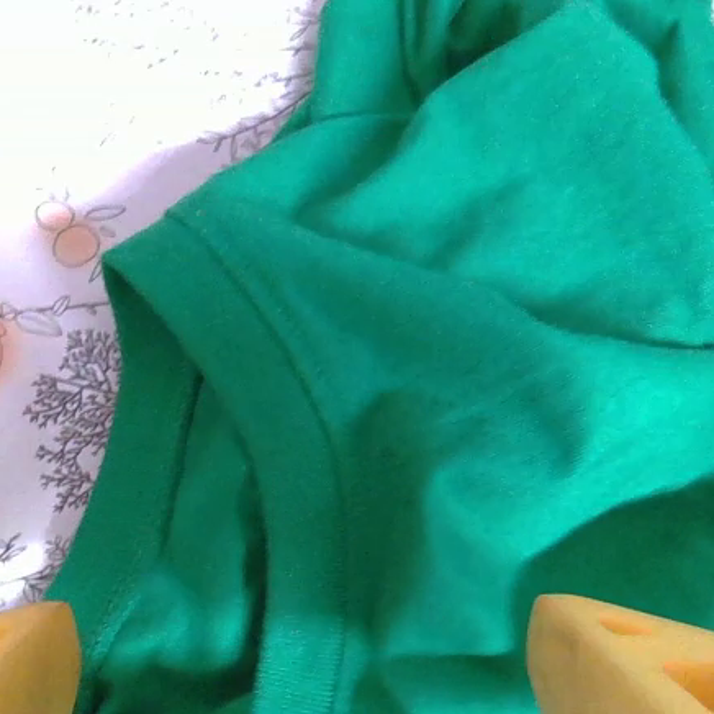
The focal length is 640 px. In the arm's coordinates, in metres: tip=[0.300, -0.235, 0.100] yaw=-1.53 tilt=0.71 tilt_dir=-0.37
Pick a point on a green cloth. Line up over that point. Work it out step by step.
Green cloth: at (457, 351)
Spot straight below the gripper: (229, 591)
Error right in the picture ~ 0.042 m
Error up in the picture ~ 0.049 m
Picture right, in the arm's axes = (cos(yaw), sin(yaw)) = (cos(-1.53), sin(-1.53)) = (0.041, -0.999)
Picture up, in the arm's axes = (-sin(yaw), cos(yaw)) = (0.999, 0.041)
Move = error right * picture right + error up * picture up = 0.042 * (0.041, -0.999) + 0.049 * (0.999, 0.041) = (0.051, -0.040) m
Target = tip + move = (0.300, -0.235) + (0.051, -0.040) = (0.351, -0.275) m
Length of the move = sqrt(0.051**2 + (-0.040)**2) = 0.065 m
Lined up already (within 0.02 m)? 0.065 >= 0.02, so no
